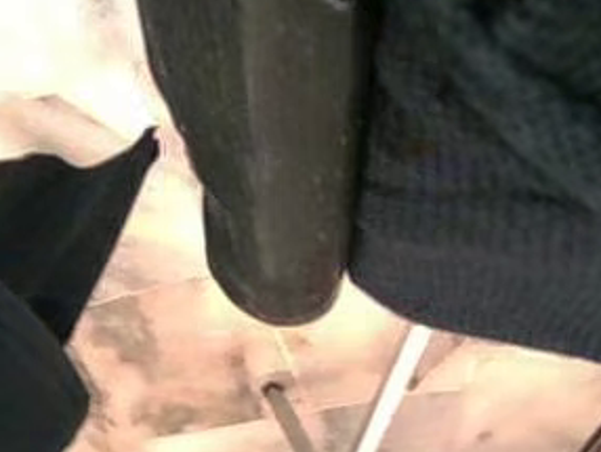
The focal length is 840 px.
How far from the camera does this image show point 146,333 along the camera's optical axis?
1.245m

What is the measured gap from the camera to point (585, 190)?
78mm

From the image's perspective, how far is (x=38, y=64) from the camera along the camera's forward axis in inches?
38.49

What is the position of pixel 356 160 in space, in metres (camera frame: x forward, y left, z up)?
(0.081, -0.005, 0.006)

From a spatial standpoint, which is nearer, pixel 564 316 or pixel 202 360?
pixel 564 316

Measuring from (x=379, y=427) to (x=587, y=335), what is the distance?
2.876 ft

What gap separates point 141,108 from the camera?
3.253 feet

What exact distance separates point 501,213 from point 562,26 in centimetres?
1.6

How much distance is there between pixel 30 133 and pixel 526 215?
1.033 meters

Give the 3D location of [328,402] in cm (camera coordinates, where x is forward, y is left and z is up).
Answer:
(127.7, -4.5, -27.6)

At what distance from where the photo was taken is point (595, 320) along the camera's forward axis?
0.271ft

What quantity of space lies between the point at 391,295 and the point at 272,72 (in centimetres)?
3.0

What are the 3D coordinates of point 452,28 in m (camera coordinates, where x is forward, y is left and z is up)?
(0.077, -0.014, 0.017)

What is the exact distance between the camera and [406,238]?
8.5 centimetres

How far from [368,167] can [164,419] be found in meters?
1.365

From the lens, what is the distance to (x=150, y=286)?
1178 millimetres

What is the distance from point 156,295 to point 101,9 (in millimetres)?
421

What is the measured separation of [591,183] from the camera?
3.05 inches

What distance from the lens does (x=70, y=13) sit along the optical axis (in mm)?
932
